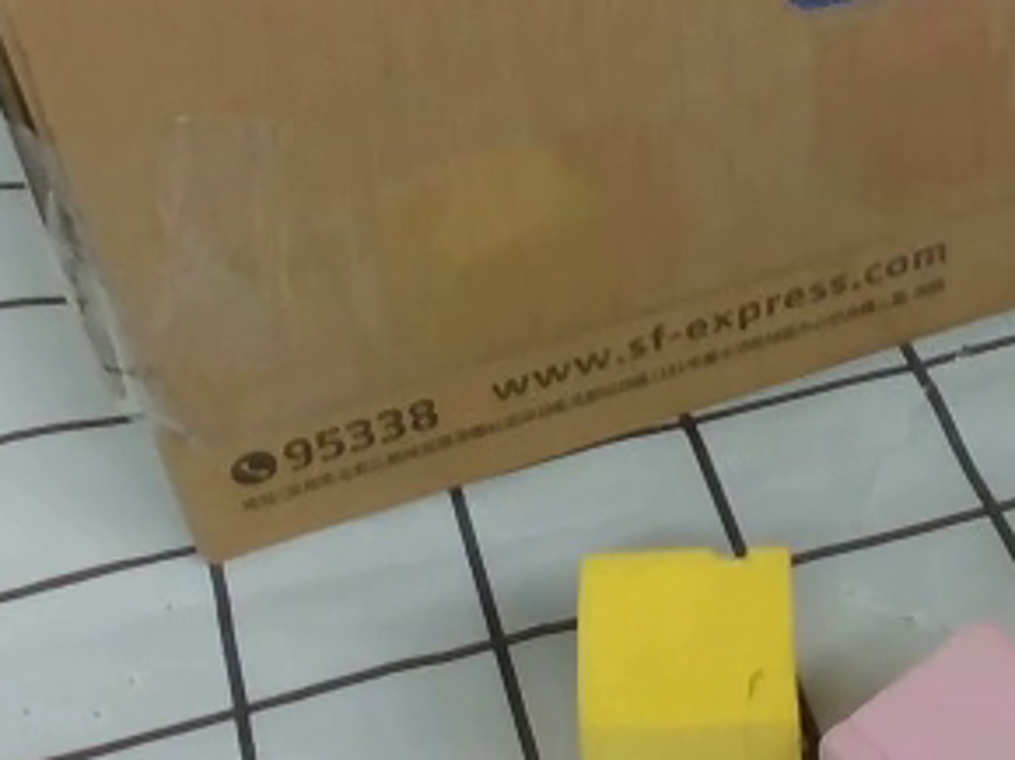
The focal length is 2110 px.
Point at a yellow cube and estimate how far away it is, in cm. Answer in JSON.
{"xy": [687, 691], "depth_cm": 34.3}
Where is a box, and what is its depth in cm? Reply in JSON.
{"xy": [477, 141], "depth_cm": 35.3}
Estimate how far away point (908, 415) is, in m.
0.428
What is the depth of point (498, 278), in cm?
38.1
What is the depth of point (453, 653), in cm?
39.7
